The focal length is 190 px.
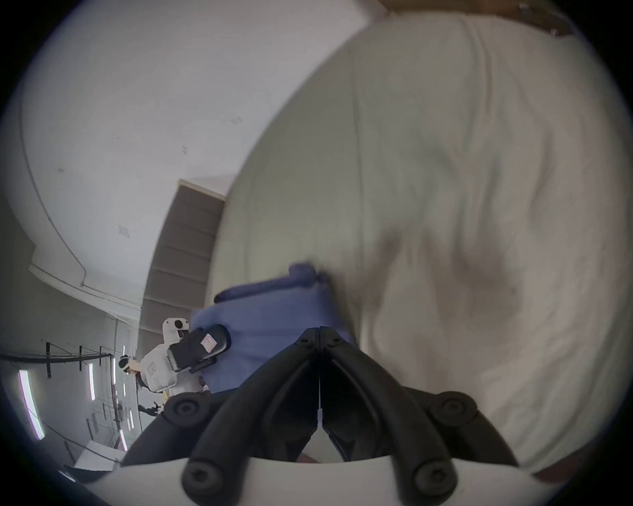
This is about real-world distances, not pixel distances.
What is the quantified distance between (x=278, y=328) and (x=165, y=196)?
63.30 inches

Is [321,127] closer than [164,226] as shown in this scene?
Yes

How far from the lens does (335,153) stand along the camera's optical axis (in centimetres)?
28.4

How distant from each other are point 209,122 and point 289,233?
3.210ft

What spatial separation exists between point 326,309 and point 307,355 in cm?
10.9

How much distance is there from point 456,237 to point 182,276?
1155 millimetres

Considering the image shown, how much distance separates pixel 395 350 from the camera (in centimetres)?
14.5

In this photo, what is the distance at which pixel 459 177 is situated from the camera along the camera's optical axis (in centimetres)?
13.0

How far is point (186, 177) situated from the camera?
3.542ft

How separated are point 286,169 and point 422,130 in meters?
0.334

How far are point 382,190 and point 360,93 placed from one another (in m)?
0.242

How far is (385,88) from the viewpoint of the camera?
223 mm

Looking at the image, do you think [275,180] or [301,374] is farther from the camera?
[275,180]

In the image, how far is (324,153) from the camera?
1.018 feet

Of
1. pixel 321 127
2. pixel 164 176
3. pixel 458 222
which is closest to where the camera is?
pixel 458 222

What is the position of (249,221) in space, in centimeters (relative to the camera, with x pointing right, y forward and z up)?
(-20.0, 54.5, 9.3)

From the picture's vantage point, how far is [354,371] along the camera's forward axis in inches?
2.60

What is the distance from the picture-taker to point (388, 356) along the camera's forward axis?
14.7cm

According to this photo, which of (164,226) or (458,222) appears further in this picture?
(164,226)

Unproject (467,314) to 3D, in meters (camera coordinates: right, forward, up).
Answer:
(0.111, 0.109, -0.046)

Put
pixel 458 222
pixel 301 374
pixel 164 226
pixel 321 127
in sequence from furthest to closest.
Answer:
pixel 164 226
pixel 321 127
pixel 458 222
pixel 301 374

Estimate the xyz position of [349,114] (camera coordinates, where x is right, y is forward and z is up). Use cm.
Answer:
(5.9, 28.3, 24.6)

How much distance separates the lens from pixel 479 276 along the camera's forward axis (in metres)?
0.108
